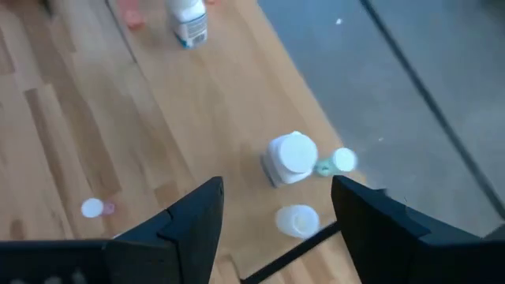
**Question:** In the camera image, is it false that the white jar at pixel (289, 157) isn't on the white-capped white bottle at pixel (186, 13)'s left?
**Answer:** No.

**Question:** If the white jar at pixel (289, 157) and the white-capped white bottle at pixel (186, 13) were accidentally swapped, on which side of the white-capped white bottle at pixel (186, 13) would the white jar at pixel (289, 157) then be, left or right?
**Answer:** Left.

**Question:** Printing this photo line by line beginning at the top, would the white jar at pixel (289, 157) start printing later than the white-capped white bottle at pixel (186, 13)?
**Answer:** Yes.

